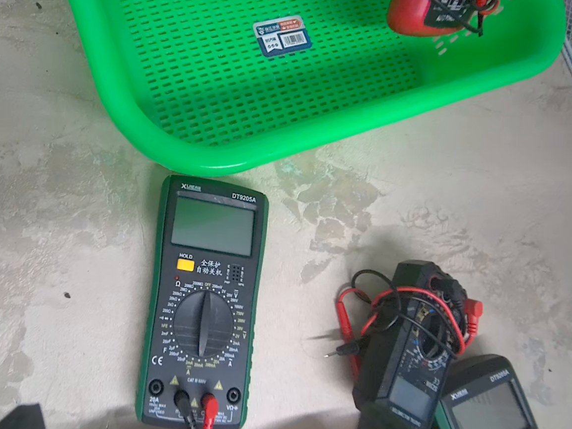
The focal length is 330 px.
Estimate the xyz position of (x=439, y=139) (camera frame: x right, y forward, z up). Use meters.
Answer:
(0.147, 0.389, 0.069)

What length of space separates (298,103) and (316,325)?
18.7 cm

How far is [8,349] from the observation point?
0.187 metres

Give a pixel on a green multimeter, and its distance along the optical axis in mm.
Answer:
[203, 304], 229 mm

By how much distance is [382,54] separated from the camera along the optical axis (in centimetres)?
38.0

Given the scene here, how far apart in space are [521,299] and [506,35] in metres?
0.225

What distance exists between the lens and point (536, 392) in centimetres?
36.4

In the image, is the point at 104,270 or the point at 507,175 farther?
the point at 507,175

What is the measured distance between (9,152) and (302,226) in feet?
0.795

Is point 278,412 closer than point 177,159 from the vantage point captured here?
No

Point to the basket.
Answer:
[205,160]

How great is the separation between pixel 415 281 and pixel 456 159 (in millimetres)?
168

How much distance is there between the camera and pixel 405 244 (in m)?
0.342

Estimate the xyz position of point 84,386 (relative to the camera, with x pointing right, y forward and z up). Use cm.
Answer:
(-14.1, 20.3, -11.4)

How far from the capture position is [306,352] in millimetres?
278

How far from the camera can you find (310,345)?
28.1cm

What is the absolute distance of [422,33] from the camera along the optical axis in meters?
0.330

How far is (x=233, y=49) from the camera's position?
31.2cm

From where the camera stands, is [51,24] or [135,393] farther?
[51,24]
